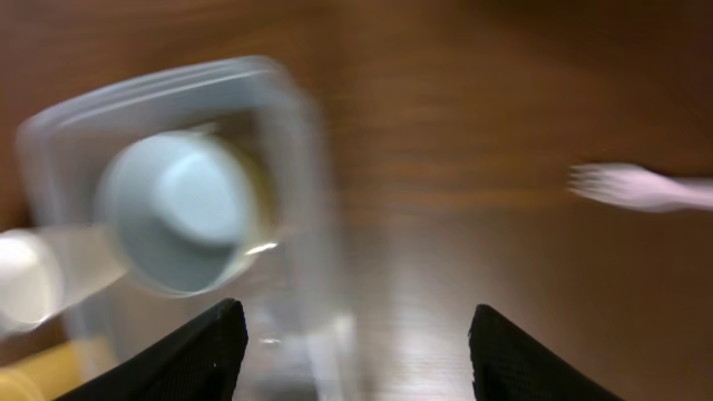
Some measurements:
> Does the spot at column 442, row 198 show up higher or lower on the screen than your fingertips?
Higher.
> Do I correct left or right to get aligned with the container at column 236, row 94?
Left.
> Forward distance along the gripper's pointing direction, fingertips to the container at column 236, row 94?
9.5 inches.
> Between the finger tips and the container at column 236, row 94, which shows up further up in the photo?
The container at column 236, row 94.
